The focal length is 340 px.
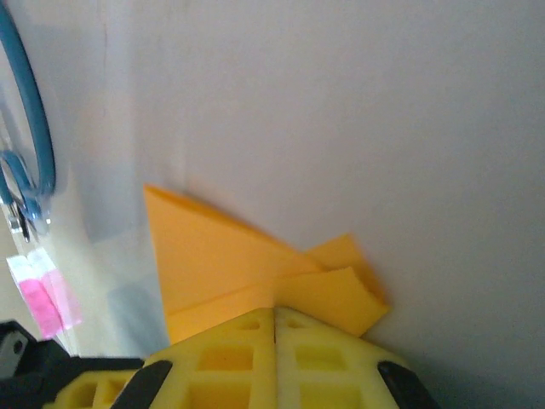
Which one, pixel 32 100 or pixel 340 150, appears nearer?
pixel 340 150

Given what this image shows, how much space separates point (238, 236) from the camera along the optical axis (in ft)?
0.307

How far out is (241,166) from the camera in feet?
0.286

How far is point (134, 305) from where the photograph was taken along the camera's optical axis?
0.189 m

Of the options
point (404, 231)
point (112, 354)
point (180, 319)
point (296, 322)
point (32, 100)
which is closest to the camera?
point (404, 231)

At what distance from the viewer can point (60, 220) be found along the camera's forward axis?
10.23 inches

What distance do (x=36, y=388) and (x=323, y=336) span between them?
132 millimetres

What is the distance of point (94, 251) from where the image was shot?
21.6 centimetres

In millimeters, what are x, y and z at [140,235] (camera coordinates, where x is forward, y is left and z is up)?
(151, 59, -14)

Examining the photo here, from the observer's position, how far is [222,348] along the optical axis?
7.1 cm

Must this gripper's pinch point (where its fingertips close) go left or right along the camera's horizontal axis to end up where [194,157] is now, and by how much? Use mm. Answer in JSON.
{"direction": "left", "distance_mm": 24}

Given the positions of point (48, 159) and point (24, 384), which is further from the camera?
point (48, 159)

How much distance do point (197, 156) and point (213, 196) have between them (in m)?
0.013

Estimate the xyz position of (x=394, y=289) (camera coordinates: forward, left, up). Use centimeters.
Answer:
(6.6, -2.4, -1.7)

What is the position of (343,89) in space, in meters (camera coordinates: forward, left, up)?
(0.061, -0.013, 0.021)

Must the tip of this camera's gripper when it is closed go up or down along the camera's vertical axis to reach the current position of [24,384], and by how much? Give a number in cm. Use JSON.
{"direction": "down", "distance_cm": 4.0}

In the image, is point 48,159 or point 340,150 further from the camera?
point 48,159

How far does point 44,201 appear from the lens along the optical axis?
28.3 centimetres

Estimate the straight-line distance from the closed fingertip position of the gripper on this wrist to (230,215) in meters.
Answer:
0.033

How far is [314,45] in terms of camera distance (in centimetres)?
6.2

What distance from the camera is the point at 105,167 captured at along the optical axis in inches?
6.19

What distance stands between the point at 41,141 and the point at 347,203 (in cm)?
21.3

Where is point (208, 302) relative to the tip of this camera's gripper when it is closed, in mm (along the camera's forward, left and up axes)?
(21, 23, 0)

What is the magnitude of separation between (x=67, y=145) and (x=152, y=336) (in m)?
0.118

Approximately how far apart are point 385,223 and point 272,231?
0.104 ft

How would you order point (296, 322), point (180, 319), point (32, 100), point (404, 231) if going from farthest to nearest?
point (32, 100)
point (180, 319)
point (296, 322)
point (404, 231)

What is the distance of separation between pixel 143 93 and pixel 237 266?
6.6cm
